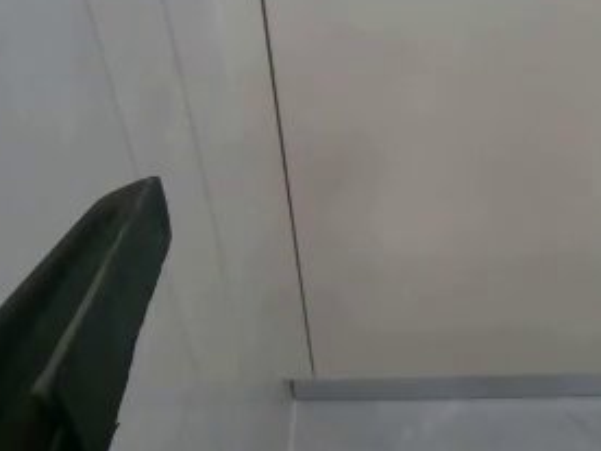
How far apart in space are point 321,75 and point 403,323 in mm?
274

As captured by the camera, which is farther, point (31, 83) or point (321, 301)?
point (321, 301)

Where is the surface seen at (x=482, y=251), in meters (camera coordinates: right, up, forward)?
(0.157, -0.022, 0.598)

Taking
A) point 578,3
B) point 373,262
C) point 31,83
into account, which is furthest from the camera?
point 373,262

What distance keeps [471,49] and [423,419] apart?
19.18 inches

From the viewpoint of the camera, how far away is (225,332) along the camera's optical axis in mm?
503

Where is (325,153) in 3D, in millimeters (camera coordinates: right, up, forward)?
(21, 55, 547)

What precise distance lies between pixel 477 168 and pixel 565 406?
410 mm

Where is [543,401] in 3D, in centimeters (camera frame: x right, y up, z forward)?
(29.0, -21.0, 82.0)

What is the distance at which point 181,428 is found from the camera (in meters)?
0.41

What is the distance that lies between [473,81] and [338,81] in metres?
0.10

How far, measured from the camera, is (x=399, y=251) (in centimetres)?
60.7

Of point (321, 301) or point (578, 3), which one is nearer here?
point (578, 3)

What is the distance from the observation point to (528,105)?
503 millimetres

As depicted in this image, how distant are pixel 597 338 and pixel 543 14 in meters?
0.36

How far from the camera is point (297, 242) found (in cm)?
61.7

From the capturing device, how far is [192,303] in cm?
42.3

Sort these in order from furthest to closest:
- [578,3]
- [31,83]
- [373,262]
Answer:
[373,262] → [578,3] → [31,83]

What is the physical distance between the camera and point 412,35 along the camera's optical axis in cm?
47.6

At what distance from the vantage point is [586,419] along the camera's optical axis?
0.80 metres

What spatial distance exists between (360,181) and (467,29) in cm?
15.0

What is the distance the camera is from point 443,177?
55.1 cm

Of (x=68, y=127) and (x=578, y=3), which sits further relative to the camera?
(x=578, y=3)
